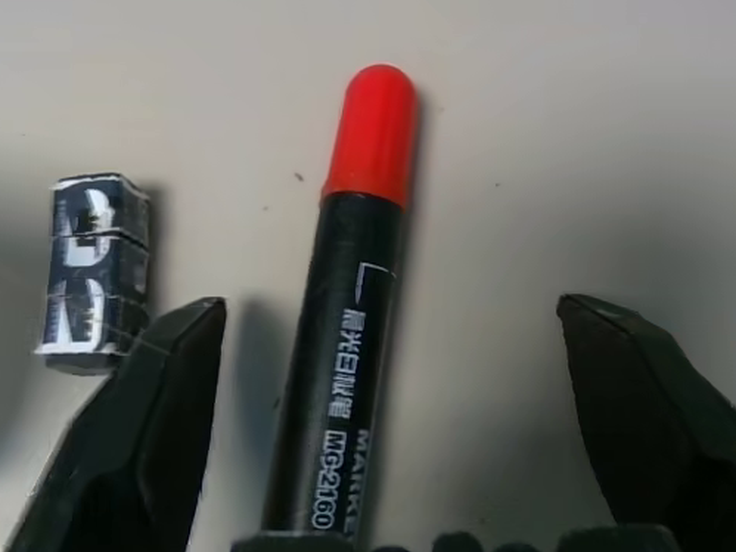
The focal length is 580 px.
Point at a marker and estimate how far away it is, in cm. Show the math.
Location: (328, 411)
Edges: (306, 294), (390, 308)
Apparent size = sqrt((390 - 306)^2 + (308 - 294)^2) = 85 px
True size ≈ 1.7 cm
Distance = focal length * true size / apparent size = 580 * 1.7 / 85 = 11.6 cm
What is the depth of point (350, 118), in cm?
12.4
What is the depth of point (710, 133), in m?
0.125
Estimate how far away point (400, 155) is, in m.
0.122
